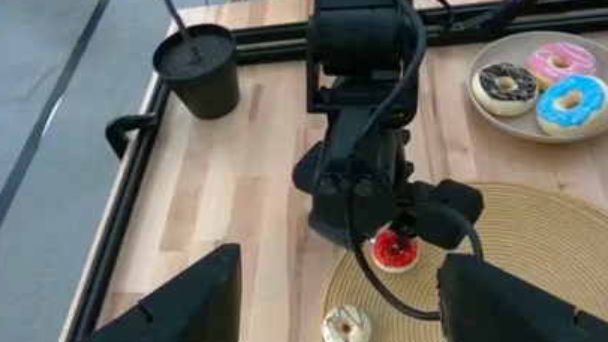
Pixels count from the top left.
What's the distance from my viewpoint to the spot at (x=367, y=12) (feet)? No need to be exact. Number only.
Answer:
1
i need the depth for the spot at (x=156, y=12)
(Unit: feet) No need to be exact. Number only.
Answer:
9
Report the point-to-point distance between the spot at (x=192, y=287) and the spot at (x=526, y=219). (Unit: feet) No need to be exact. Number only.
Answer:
2
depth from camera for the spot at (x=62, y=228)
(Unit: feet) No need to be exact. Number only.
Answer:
6
